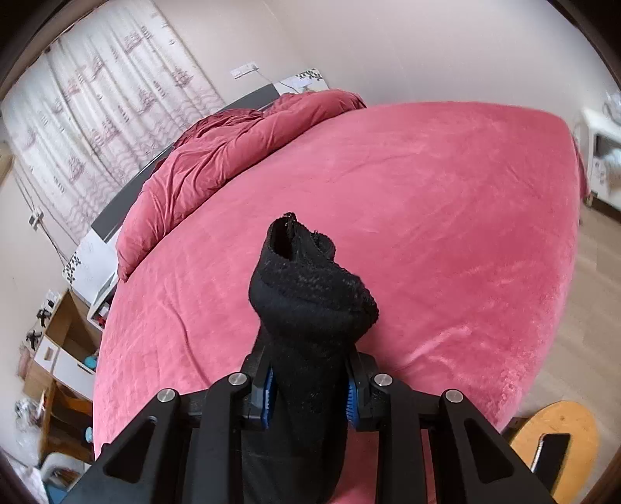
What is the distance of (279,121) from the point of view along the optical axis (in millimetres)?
1109

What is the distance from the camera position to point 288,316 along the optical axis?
2.98 inches

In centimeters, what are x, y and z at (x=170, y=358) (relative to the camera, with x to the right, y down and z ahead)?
(-27.0, 17.5, 38.6)

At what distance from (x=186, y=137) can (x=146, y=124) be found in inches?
15.93

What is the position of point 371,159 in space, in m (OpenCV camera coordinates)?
(0.162, -0.284, 0.556)

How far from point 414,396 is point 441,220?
328mm

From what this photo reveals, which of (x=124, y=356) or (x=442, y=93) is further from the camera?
(x=442, y=93)

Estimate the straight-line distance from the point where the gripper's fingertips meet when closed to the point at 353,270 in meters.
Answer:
0.222

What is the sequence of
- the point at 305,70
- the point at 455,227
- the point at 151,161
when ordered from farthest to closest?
the point at 305,70 > the point at 151,161 > the point at 455,227

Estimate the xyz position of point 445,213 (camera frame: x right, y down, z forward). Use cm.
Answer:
(21.5, -8.8, 32.5)

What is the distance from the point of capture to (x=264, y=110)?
1.727 metres

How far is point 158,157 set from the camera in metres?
1.438

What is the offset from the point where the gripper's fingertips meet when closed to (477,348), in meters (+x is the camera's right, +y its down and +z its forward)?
(0.169, 0.044, 0.058)

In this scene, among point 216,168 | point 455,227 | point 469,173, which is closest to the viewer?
point 455,227

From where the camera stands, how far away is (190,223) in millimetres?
962

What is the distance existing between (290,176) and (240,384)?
73.5 cm

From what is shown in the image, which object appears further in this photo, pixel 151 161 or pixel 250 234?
pixel 151 161

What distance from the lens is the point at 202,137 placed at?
132.5 cm

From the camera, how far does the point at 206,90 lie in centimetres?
144.6

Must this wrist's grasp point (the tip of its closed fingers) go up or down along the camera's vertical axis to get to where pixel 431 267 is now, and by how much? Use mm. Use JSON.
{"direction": "up", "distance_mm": 38}

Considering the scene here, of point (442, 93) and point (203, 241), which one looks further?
point (442, 93)

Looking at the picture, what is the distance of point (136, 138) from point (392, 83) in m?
2.067

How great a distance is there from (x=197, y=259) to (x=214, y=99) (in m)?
1.732

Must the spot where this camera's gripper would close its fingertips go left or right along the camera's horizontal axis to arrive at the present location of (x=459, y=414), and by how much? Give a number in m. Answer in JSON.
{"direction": "right", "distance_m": 0.046}

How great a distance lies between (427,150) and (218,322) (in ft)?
1.939

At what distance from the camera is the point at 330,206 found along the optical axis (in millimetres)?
485

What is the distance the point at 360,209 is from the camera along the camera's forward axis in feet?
1.415
